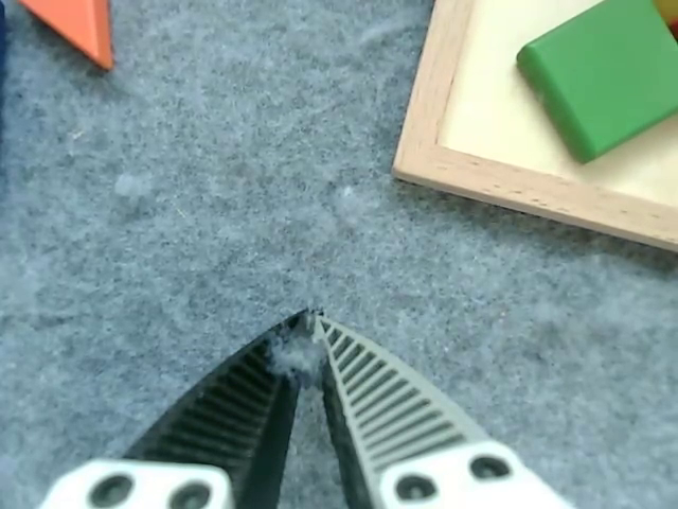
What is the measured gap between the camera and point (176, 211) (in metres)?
0.136

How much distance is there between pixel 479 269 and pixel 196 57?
0.100 metres

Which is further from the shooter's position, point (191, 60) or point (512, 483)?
point (191, 60)

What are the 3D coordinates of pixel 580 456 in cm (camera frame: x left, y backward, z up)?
(-6.4, -12.7, -5.3)

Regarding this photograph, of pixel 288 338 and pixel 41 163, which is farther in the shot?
pixel 41 163

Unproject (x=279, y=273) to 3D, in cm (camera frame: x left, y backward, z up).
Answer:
(1.7, -13.4, -0.5)

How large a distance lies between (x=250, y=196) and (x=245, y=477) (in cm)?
7.8

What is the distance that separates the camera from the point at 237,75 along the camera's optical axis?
138mm

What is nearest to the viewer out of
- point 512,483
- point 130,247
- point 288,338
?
point 512,483

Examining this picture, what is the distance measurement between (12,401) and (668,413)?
0.589 ft

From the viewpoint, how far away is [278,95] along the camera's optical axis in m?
0.137

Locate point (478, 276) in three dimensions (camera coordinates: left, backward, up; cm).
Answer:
(-3.8, -13.1, -0.5)

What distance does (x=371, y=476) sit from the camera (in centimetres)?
7.6

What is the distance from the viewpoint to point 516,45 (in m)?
0.133

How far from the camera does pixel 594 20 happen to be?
0.407ft

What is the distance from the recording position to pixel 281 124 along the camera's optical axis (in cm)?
13.6

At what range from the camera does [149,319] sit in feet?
0.440

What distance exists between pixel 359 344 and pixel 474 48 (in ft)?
0.287

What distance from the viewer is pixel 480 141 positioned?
0.131 meters

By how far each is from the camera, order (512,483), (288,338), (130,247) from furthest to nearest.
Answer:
(130,247)
(288,338)
(512,483)

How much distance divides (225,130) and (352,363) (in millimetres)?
76

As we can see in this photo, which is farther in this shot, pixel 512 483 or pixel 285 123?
pixel 285 123

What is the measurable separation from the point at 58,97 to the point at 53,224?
3.7 cm
